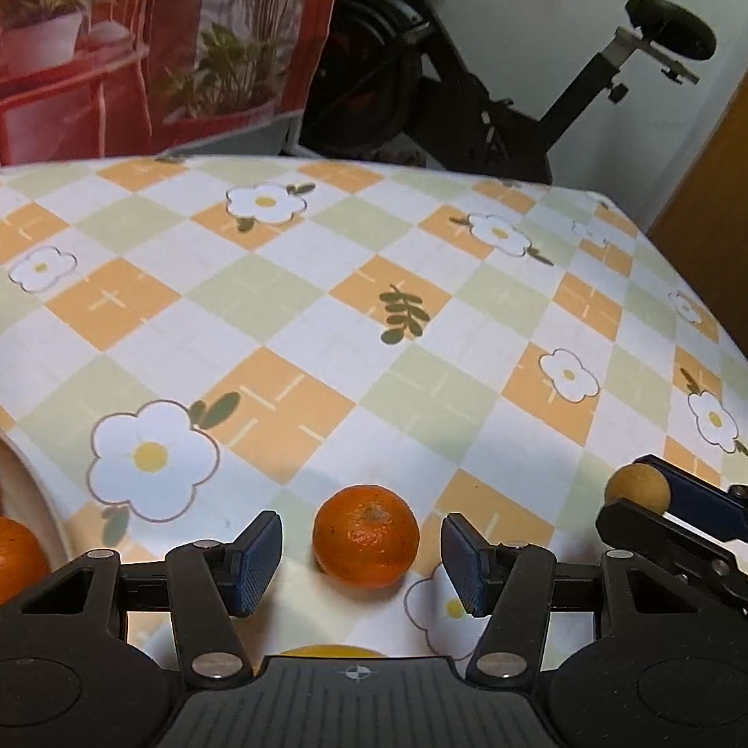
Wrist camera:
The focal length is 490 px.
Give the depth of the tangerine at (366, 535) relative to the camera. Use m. around 0.157 m
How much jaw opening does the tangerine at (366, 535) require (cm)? around 3.8 cm
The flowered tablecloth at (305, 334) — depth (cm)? around 24.3 cm
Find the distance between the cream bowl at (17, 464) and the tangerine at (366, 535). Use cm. around 12.8 cm
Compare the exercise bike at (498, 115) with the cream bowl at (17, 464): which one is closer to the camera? the cream bowl
